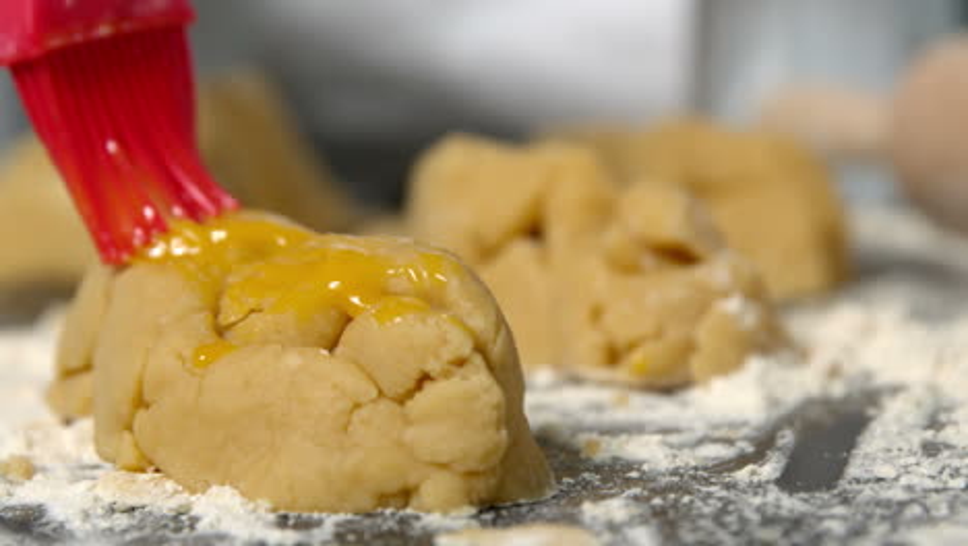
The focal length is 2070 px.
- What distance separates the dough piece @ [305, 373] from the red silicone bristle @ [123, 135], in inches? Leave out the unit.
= 3
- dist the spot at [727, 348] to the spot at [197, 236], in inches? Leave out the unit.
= 5
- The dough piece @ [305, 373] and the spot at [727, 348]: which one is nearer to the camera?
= dough piece @ [305, 373]
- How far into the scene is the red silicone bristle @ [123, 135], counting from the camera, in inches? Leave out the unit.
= 14
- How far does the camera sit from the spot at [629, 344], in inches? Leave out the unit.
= 17
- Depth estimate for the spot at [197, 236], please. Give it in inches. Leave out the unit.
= 14
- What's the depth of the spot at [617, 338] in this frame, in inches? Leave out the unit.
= 17
